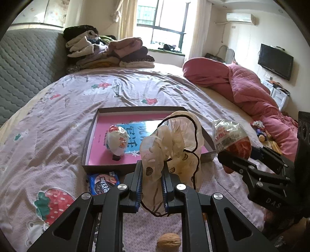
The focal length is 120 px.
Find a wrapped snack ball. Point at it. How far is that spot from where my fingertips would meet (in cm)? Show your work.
Where the fingertips would meet: pixel (153, 164), depth ≈ 13.1 cm
Wrapped snack ball: pixel (117, 140), depth ≈ 23.2 cm
Ahead = object depth − fingertip depth = 23.2 − 13.1 = 10.1 cm
Right of the fingertips ≈ -7.2 cm
Down from the fingertips ≈ -2.0 cm
Distance = √(ahead² + right² + down²) = √(10.1² + (-7.2)² + (-2.0)²) = 12.6 cm
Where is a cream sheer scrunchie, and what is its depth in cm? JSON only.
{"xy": [174, 147], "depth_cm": 11.4}
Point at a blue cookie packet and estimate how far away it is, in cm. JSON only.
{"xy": [103, 182], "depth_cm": 18.0}
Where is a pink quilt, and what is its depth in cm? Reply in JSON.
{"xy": [247, 95], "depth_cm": 54.4}
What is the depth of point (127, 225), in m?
0.145
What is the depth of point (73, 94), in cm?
46.2
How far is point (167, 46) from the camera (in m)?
2.530
